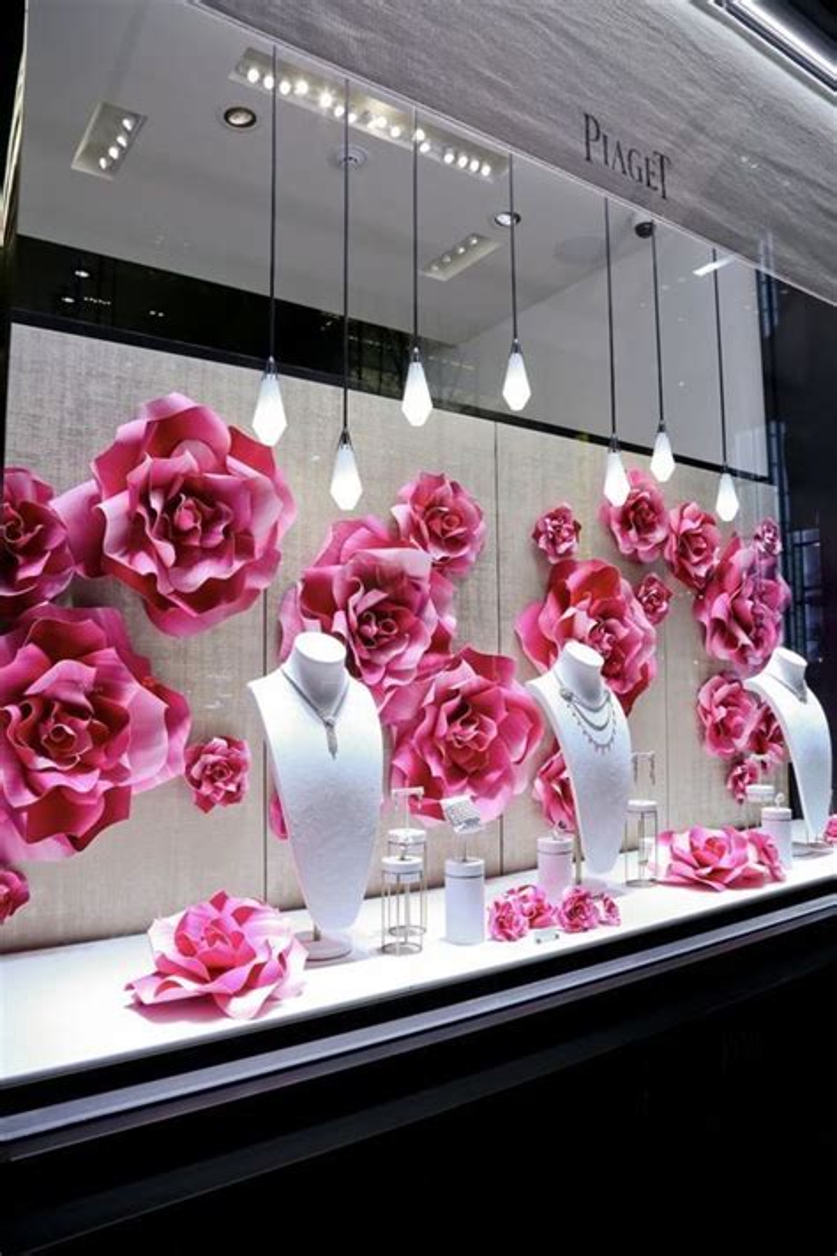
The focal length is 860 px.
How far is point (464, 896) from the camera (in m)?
1.328
